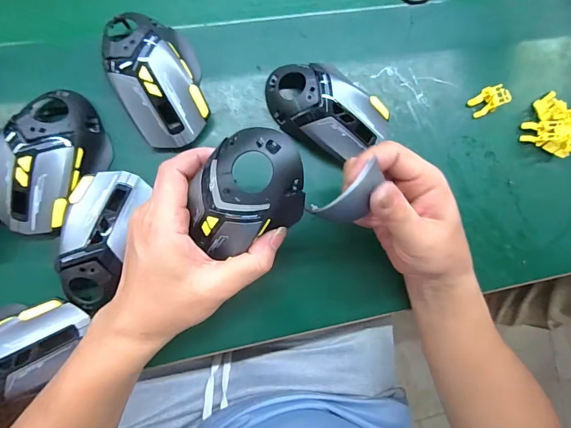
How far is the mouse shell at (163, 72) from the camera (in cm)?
30.5
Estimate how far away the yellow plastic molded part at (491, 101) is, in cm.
36.4
